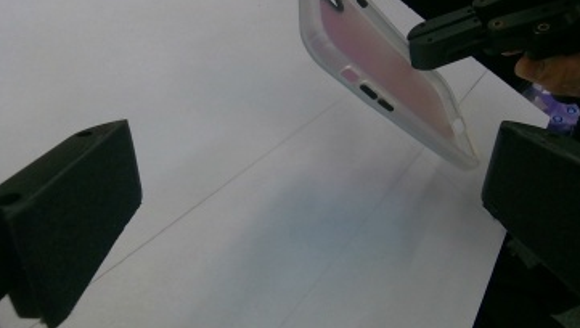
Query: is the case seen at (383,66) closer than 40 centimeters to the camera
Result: yes
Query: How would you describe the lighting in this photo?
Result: Rather dim and grayish
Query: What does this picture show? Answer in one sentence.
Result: Two dark gripper jaws frame a white surface, while a translucent, pinkish phone case is near another black gripper at the upper right.
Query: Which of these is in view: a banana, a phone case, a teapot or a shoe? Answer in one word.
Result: Case
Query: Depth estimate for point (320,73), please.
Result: approx. 35.7 centimeters
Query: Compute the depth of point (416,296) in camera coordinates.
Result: approx. 25.8 centimeters
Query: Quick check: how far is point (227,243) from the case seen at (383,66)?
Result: approx. 14.3 centimeters
